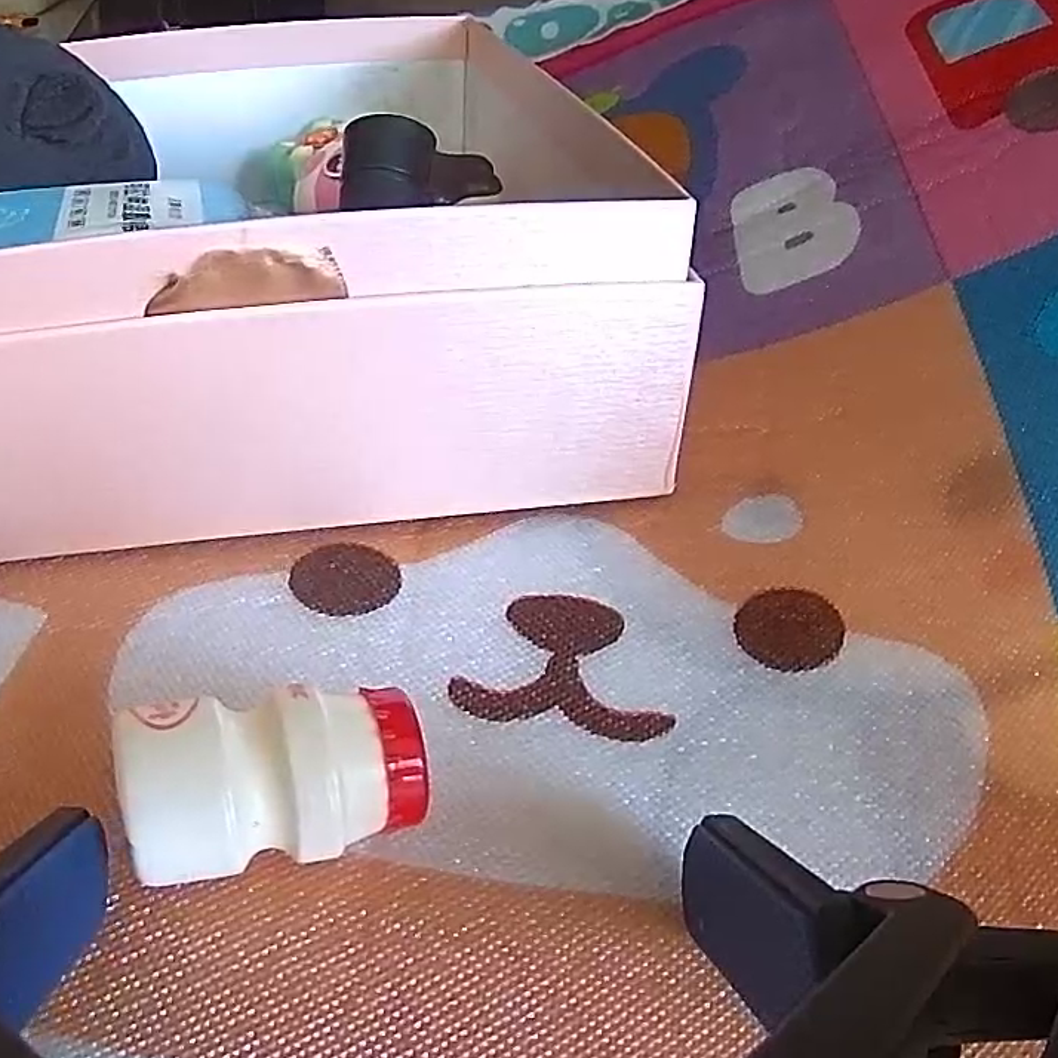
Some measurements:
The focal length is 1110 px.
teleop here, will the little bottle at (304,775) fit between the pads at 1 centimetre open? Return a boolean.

False

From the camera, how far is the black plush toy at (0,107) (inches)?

10.4 inches.

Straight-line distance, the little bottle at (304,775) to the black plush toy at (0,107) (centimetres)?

21.2 centimetres.

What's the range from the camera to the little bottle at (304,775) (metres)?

0.148 metres.

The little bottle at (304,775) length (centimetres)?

4.3 centimetres.

